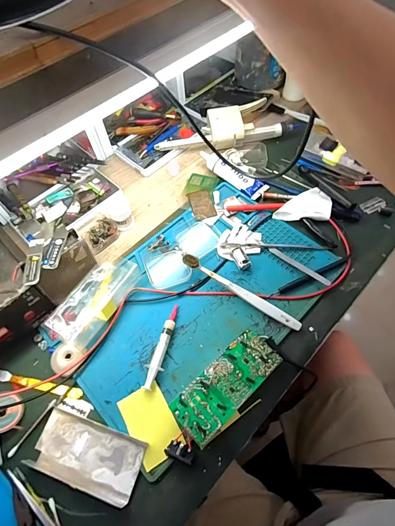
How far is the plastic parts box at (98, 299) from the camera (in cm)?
42.8
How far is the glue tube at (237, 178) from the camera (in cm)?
55.4
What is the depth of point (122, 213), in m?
0.488
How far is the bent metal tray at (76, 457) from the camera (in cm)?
34.6
